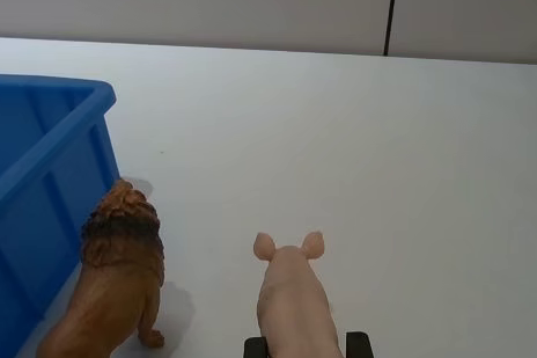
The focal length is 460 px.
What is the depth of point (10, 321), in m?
0.202
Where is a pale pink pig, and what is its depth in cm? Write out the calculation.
Pixel: (299, 327)
Endpoints: (268, 341), (337, 333)
Span in the image = sqrt((337 - 268)**2 + (341 - 333)**2) = 69 px
Actual span ~ 2.5 cm
Depth = focal length * actual span / span in the image = 460 * 2.5 / 69 = 16.7 cm
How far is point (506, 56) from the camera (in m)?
0.475
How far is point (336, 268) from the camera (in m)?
0.256
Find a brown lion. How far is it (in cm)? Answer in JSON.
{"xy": [111, 293], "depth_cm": 17.4}
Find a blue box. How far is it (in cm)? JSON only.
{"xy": [7, 176], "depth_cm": 19.4}
